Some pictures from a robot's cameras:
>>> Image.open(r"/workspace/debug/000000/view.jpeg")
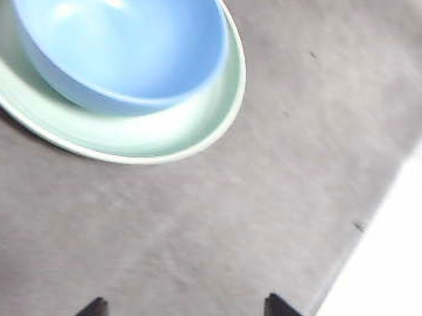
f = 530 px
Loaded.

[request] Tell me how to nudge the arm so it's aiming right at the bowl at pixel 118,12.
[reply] About 5.2 centimetres left and 5.4 centimetres up.
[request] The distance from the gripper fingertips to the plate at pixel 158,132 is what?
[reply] About 25.6 centimetres straight-line.
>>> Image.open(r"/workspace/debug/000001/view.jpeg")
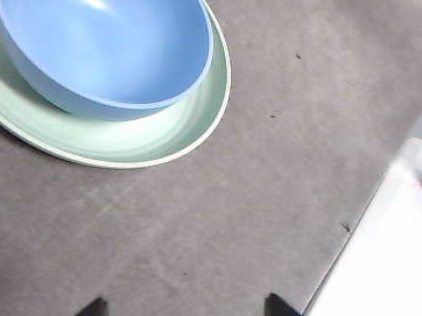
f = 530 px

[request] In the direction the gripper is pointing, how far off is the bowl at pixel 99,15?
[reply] Around 29.9 centimetres to go.
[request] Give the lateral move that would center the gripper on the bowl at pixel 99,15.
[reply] About 6.5 centimetres left.
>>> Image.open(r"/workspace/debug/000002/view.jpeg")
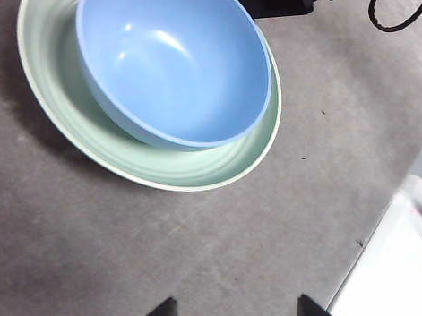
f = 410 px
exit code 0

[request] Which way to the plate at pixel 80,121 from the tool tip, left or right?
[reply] Left, no doubt.
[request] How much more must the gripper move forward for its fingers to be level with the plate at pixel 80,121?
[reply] I'd say 21.5 centimetres.
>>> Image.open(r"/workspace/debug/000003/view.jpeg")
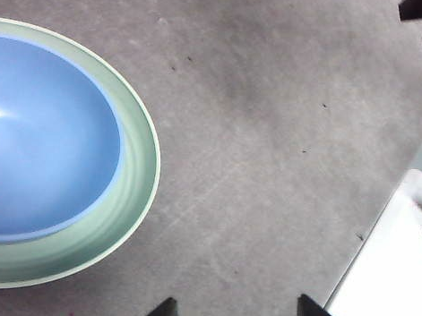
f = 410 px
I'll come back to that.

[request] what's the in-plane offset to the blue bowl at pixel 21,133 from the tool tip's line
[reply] 15.4 centimetres left and 2.1 centimetres up in the end effector's frame.
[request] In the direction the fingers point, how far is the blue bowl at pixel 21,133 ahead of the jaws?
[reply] Estimated 18.5 centimetres.
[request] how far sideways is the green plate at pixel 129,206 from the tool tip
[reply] Looks like 7.7 centimetres left.
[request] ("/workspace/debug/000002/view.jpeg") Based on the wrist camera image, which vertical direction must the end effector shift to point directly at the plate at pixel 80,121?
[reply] Up, in the camera frame.
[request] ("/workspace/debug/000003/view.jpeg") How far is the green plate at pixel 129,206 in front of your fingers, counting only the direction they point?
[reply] Roughly 16.1 centimetres ahead of the tips.
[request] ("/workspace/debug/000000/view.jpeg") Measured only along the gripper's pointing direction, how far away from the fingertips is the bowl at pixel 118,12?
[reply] 30.4 centimetres forward.
